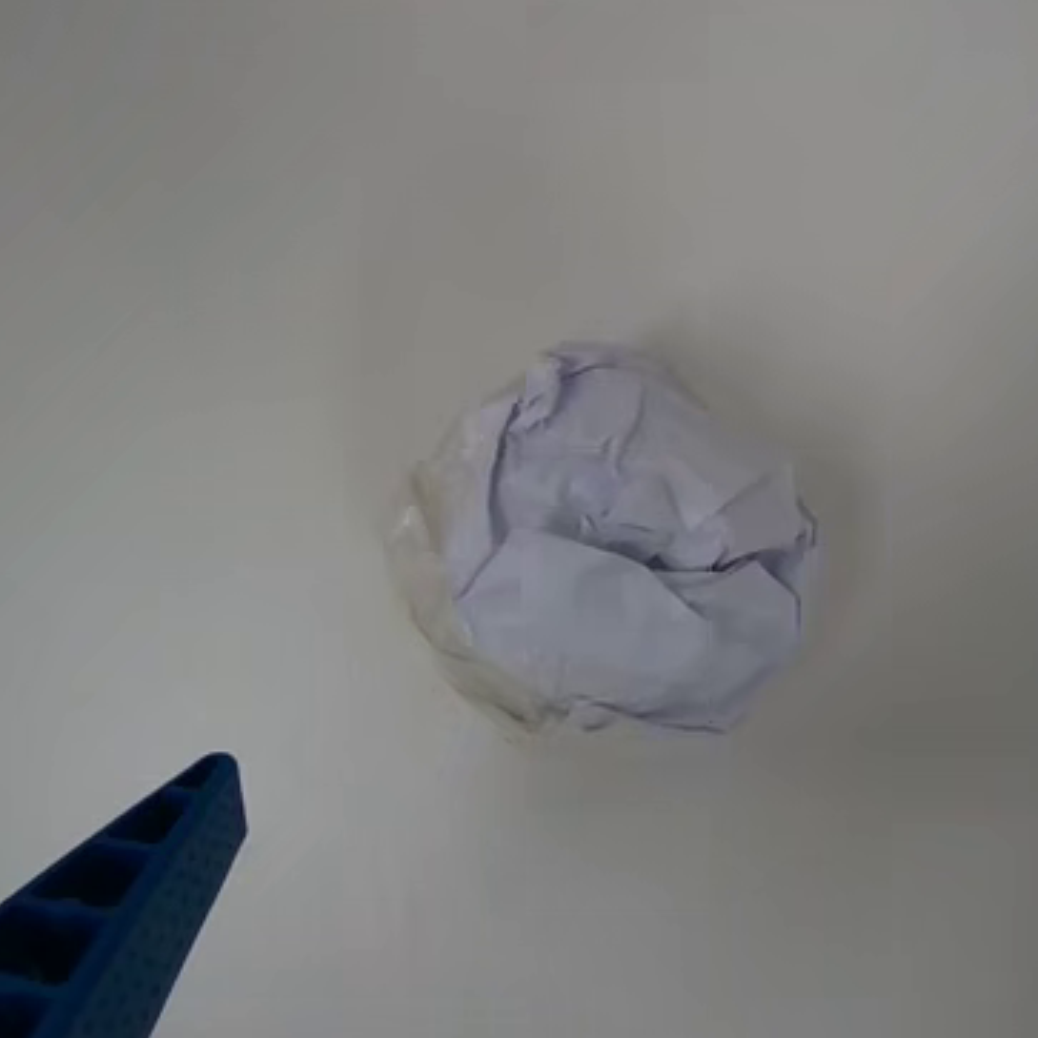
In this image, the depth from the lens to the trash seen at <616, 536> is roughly seventeen centimetres.
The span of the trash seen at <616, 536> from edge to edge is six centimetres.
